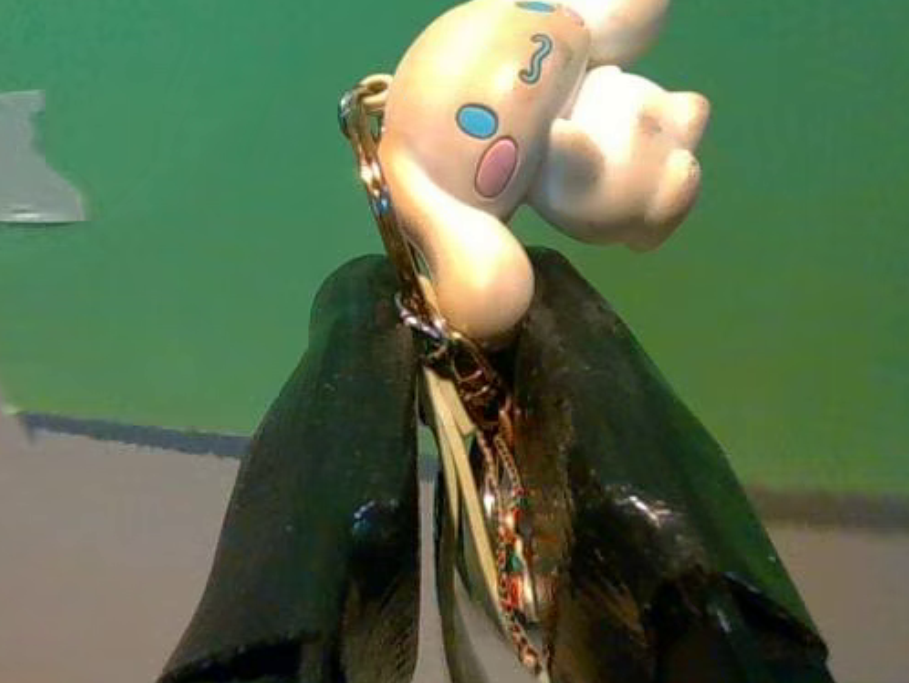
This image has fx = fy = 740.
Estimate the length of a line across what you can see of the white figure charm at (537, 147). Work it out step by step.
Physical size ≈ 3.5 cm
Endpoints: (397, 211), (663, 90)
Size in pixels = √((663 − 397)² + (211 − 90)²) = 292 px
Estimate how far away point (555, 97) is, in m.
0.08
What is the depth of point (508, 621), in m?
0.08
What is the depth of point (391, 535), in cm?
5.9
